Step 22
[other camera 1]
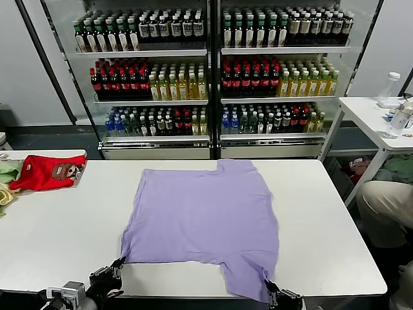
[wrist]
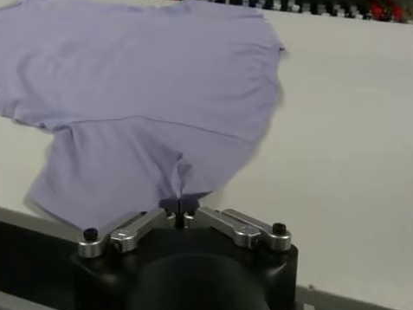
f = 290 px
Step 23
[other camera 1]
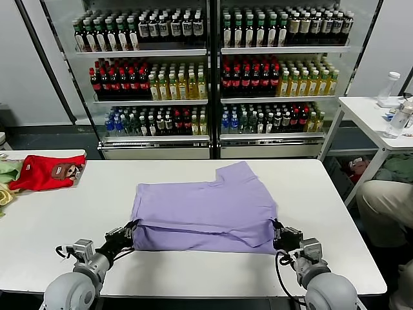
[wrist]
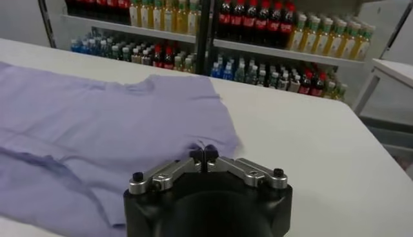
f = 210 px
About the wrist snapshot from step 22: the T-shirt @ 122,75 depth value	0.385 metres.
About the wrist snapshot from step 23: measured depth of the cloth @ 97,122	0.351 metres.
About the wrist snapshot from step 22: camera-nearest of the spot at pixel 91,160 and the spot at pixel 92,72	The spot at pixel 91,160.
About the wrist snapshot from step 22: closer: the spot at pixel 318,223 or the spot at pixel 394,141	The spot at pixel 318,223.
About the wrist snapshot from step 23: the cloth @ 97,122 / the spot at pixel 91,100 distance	0.075 metres.
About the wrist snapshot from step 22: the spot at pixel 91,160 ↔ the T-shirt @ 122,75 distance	0.163 metres.
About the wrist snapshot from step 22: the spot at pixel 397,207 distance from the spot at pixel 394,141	0.096 metres.
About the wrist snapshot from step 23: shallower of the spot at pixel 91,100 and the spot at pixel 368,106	The spot at pixel 91,100.
